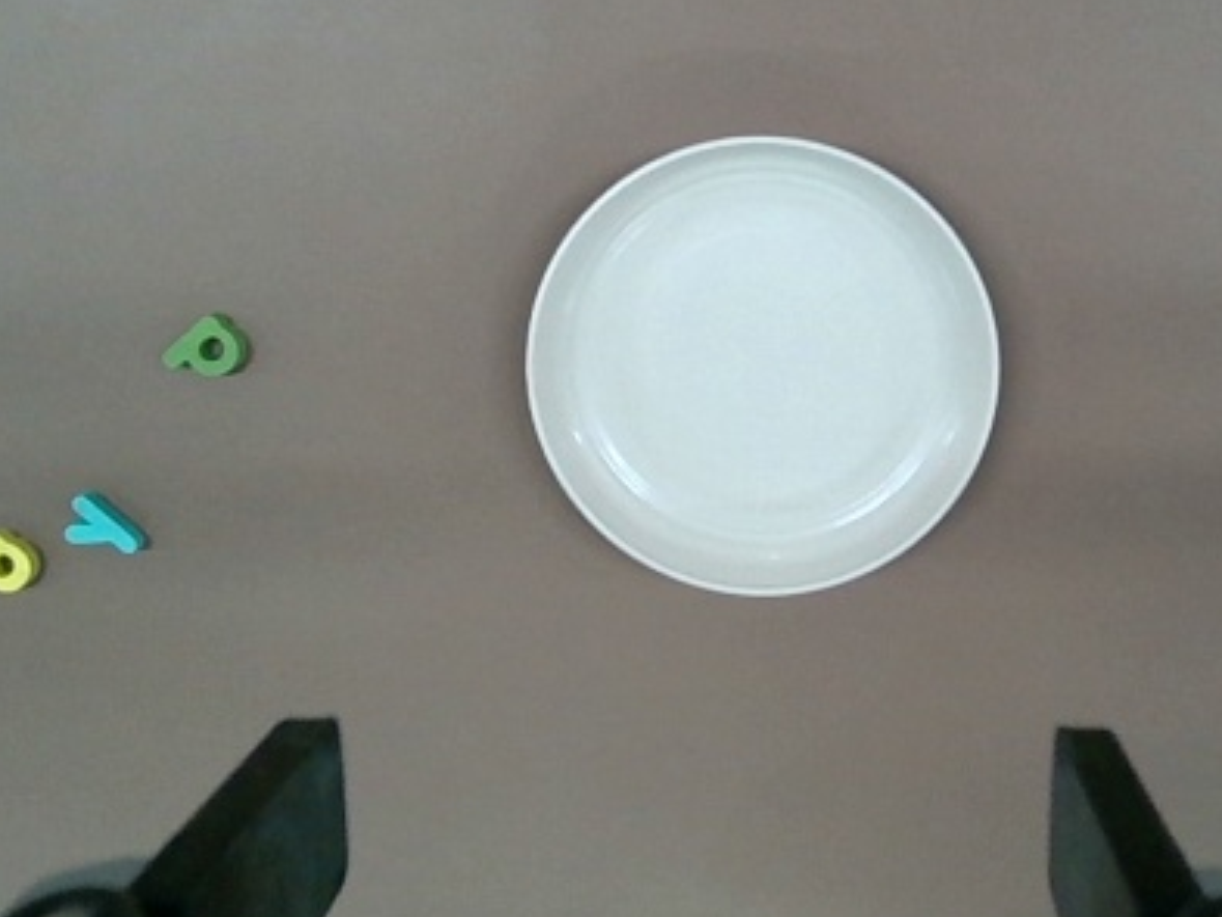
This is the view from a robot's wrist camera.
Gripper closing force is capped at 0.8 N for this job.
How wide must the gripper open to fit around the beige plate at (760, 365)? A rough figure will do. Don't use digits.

Twenty centimetres

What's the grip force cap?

The gripper closing force is capped at 0.8 N.

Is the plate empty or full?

Empty

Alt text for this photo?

A pale round plate on a brownish-grey surface, with green, blue and yellow toy letters off to the left.

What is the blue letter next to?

The yellow piece at the left edge

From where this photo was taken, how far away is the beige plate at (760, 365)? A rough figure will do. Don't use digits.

Fifty-three centimetres

